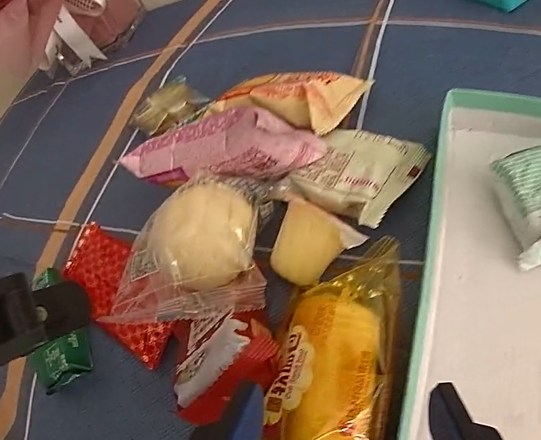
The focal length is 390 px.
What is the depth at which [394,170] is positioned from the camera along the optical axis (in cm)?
20.2

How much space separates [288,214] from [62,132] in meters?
0.352

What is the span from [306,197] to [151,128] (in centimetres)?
15.6

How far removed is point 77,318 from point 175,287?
0.049 metres

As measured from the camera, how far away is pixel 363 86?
244 millimetres

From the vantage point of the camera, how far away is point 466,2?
29.8 cm

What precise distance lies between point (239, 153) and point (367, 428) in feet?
0.438

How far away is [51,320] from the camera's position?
0.119 metres

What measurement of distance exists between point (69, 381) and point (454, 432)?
230mm

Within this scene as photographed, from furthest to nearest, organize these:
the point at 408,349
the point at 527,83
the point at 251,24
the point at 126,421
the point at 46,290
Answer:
the point at 251,24 > the point at 527,83 > the point at 126,421 > the point at 408,349 > the point at 46,290

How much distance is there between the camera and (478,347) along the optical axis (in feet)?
0.495

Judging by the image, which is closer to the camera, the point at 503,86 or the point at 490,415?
the point at 490,415

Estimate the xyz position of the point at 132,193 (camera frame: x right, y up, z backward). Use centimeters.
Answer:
(-10.7, 2.3, -29.1)

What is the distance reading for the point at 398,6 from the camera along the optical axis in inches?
12.42

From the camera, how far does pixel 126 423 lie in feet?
0.638

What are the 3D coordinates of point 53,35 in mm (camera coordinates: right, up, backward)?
(-278, 238, -399)

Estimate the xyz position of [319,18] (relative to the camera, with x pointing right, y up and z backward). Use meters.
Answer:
(0.037, 0.194, -0.337)

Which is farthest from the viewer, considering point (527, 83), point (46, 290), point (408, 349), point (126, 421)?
point (527, 83)

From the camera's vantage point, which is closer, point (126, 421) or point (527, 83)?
point (126, 421)

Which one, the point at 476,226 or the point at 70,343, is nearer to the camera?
the point at 476,226

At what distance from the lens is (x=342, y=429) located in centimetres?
12.0

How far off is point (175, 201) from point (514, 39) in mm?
283

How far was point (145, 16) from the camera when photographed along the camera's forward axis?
52.6 cm
